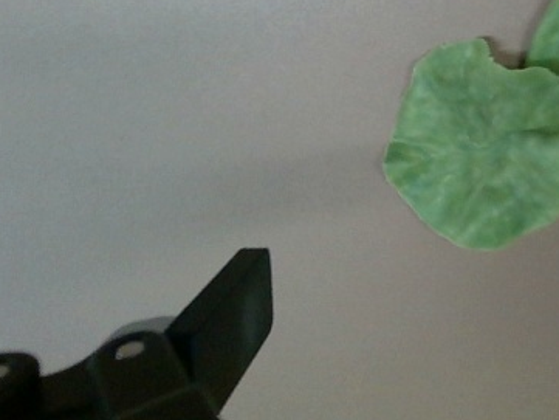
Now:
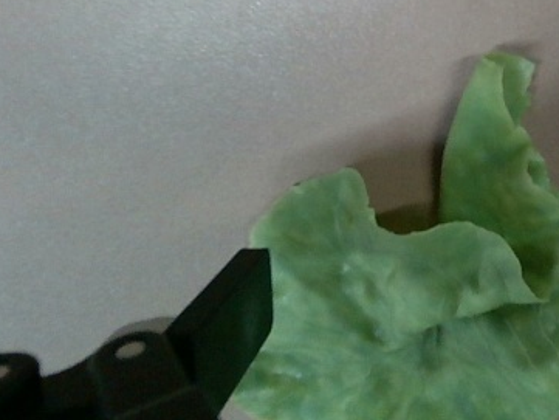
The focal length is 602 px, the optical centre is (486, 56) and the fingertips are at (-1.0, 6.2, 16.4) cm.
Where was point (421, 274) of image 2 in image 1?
[513, 96]
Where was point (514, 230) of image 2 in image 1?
out of view
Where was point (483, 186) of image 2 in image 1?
[553, 53]
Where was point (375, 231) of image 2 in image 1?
[490, 69]
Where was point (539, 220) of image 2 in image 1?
out of view
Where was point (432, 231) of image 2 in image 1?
[525, 70]
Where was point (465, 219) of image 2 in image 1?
[543, 66]
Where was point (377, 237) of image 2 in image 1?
[490, 74]
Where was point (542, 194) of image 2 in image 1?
out of view
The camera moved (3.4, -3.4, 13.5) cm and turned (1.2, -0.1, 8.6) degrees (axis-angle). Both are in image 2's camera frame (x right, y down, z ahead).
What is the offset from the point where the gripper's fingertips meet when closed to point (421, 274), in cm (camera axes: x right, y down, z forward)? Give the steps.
Same point in image 1: (513, 96)
Lens distortion: small
Without the rotation = (513, 96) rotated by (-1.2, 0.1, -8.6) degrees = (521, 104)
Parallax in y = 104 − 274 = -170 px
Pixels from centre = 104 − 56 = 48 px
Depth = (focal length × move down − pixels from centre × move ahead) ÷ parallax = (602 × (-3.4) − 48 × 13.5) ÷ (-170) = (-2046.8 − 648) ÷ (-170) = -2694.8 ÷ (-170) = 15.9 cm
Right of the camera = (x − centre x) × depth ÷ focal length = (421 − 486) × 15.9 ÷ 602 = -1.7 cm
Down from the camera = (y − centre y) × depth ÷ focal length = (274 − 56) × 15.9 ÷ 602 = 5.8 cm
From the fingertips = (right, down, depth) − fingertips = (-1.7, 5.8, 15.9) − (-1.0, 6.2, 16.4) = (-0.7, -0.4, -0.5) cm
Between the fingers? yes
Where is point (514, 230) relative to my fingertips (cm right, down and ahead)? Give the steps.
Same point in image 1: out of view, so can't triangulate
Depth by eye ≈ 16.4 cm
Right of the camera = (x − centre x) × depth ÷ focal length = (514 − 486) × 16.4 ÷ 602 = 0.8 cm
Down from the camera = (y − centre y) × depth ÷ focal length = (230 − 56) × 16.4 ÷ 602 = 4.7 cm
From the fingertips = (right, down, depth) − fingertips = (0.8, 4.7, 16.4) − (-1.0, 6.2, 16.4) = (1.8, -1.5, 0.0) cm
Between the fingers? maybe
